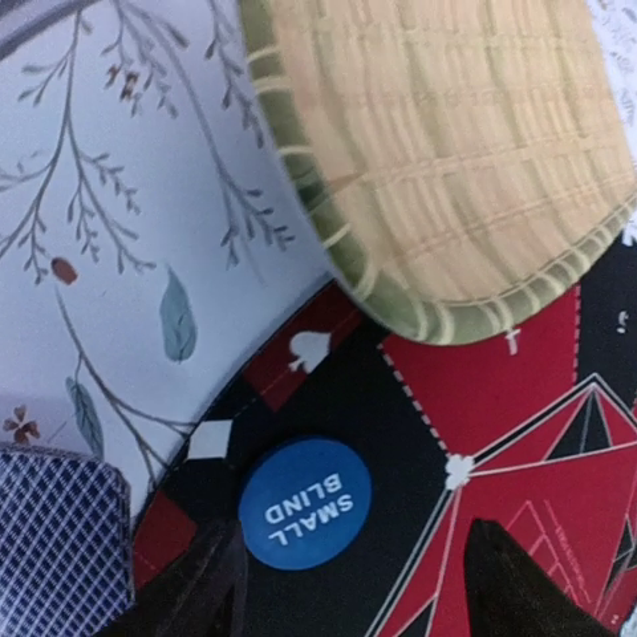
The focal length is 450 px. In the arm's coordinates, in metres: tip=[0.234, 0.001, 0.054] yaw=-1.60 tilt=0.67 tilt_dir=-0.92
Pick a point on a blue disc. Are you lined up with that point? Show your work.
Blue disc: at (307, 496)
Going straight down, the gripper lands at: (278, 474)
Gap right in the picture: about 0.009 m
Gap up in the picture: about -0.010 m
Picture right, in the arm's axes = (cos(yaw), sin(yaw)) = (cos(-1.60), sin(-1.60)) = (-0.029, -1.000)
Picture up, in the arm's axes = (-sin(yaw), cos(yaw)) = (1.000, -0.029)
Move = gap right * picture right + gap up * picture up = 0.009 * (-0.029, -1.000) + (-0.010) * (1.000, -0.029) = (-0.010, -0.009) m
New position = tip + move = (0.234, 0.001) + (-0.010, -0.009) = (0.224, -0.008) m
Distance to move = sqrt((-0.010)^2 + (-0.009)^2) = 0.013 m
Lined up (within 0.02 m)? 0.013 < 0.02, so yes
